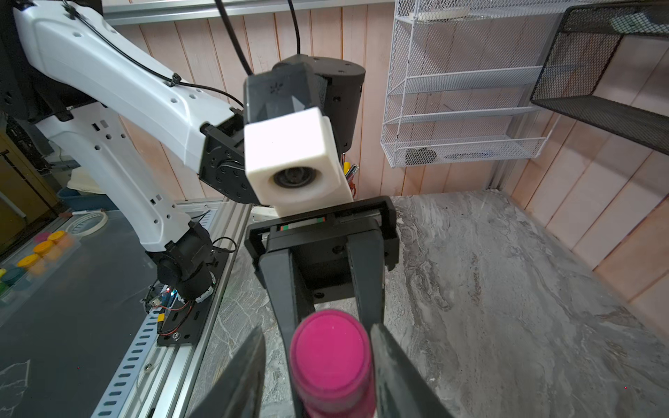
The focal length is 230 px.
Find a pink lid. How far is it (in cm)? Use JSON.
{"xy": [330, 347], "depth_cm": 8.5}
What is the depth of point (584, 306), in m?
0.399
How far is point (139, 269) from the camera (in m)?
0.531
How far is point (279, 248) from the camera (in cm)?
14.6
